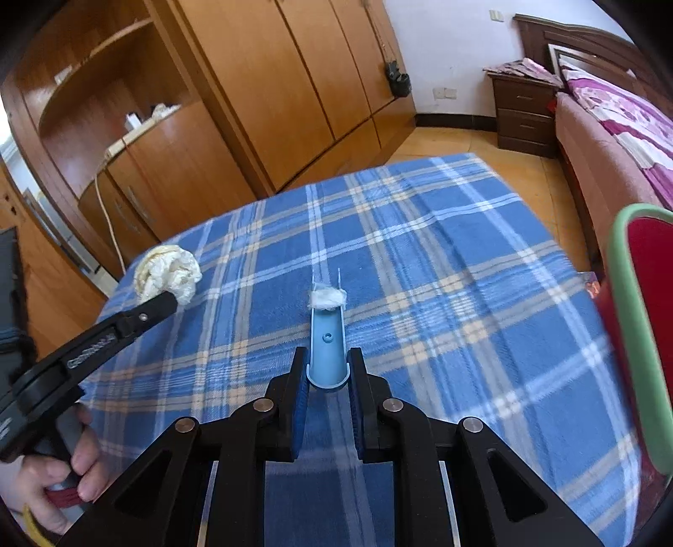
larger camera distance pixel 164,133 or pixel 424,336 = pixel 164,133
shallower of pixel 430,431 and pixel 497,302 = pixel 430,431
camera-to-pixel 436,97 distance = 56.5 in
